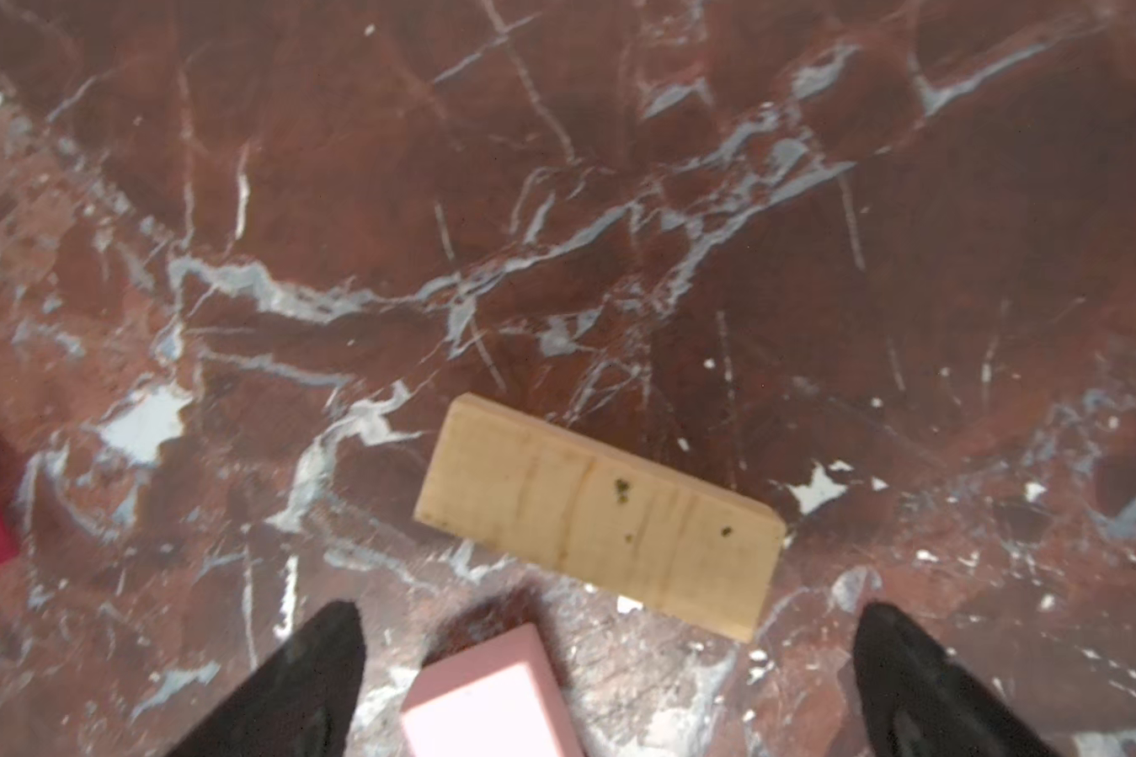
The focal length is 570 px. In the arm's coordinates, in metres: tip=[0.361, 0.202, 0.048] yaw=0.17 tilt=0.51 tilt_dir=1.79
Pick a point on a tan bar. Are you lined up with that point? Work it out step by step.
Tan bar: pixel (600, 530)
Spot straight below the gripper: (600, 565)
Offset right in the picture: about 0.000 m
Offset up in the picture: about 0.007 m
Picture right, in the arm's axes = (cos(yaw), sin(yaw)) = (cos(0.17), sin(0.17)) = (0.986, 0.169)
Picture up, in the arm's axes = (-sin(yaw), cos(yaw)) = (-0.169, 0.986)
Move = offset right * picture right + offset up * picture up = 0.000 * (0.986, 0.169) + 0.007 * (-0.169, 0.986) = (-0.001, 0.007) m
New position = tip + move = (0.361, 0.202) + (-0.001, 0.007) = (0.360, 0.209) m
Length of the move = sqrt((-0.001)^2 + 0.007^2) = 0.007 m
Lined up (within 0.02 m)? 0.007 < 0.02, so yes
